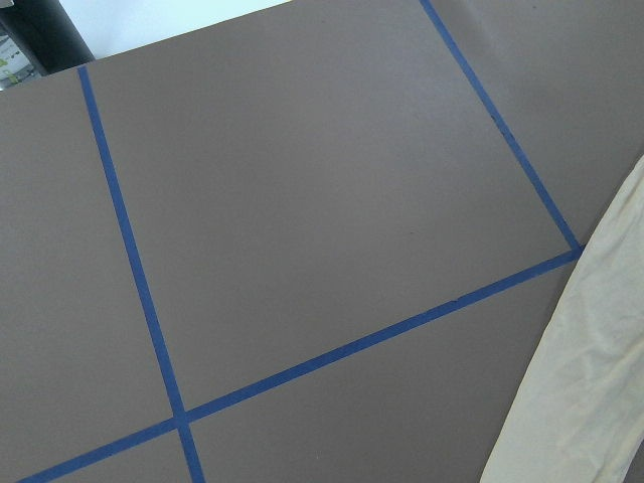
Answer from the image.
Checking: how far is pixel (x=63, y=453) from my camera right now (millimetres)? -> 392 mm
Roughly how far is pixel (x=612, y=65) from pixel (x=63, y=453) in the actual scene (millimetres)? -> 679 mm
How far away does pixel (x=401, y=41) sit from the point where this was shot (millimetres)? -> 536 mm
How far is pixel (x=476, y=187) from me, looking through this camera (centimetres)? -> 47.7 cm
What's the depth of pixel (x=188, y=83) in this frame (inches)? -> 20.3 in
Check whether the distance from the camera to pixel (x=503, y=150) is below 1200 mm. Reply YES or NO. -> YES
